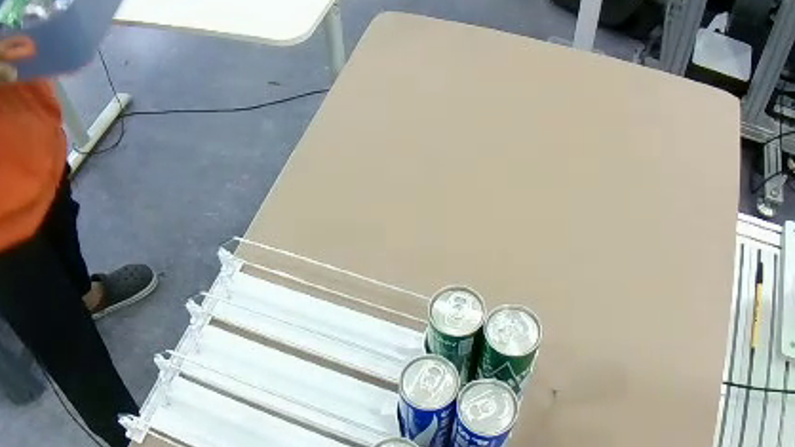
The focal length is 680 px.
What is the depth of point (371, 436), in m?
0.688
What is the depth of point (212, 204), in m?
2.050
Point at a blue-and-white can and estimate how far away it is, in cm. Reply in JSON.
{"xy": [428, 383], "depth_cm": 56.9}
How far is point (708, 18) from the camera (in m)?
2.023
